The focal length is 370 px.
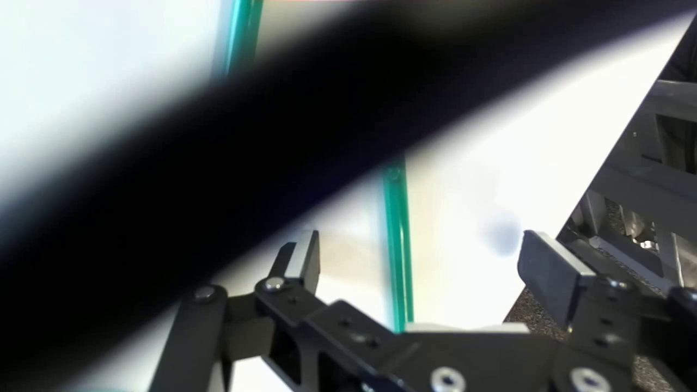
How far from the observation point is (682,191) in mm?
535

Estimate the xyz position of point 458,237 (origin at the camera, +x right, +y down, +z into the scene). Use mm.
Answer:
(48, 17, 155)

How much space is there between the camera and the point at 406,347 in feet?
0.266

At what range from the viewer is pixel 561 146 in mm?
143

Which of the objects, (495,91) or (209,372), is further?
(495,91)

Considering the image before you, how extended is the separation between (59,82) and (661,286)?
994 mm

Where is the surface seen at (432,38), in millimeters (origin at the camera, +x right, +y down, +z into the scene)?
(30, -53, 125)

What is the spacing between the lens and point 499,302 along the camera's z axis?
16.8 cm

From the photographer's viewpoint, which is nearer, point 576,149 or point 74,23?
point 74,23

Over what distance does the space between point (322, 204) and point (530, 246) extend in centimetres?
8.4

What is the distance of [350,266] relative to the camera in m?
0.157

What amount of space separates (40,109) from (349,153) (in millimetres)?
106

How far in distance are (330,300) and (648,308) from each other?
0.357 feet

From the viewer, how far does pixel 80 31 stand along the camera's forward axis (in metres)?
0.118

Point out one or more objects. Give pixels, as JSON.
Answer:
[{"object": "dark blurred band", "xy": [271, 136]}]

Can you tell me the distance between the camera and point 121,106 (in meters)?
0.127

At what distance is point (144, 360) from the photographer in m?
0.168

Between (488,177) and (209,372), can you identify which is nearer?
(209,372)
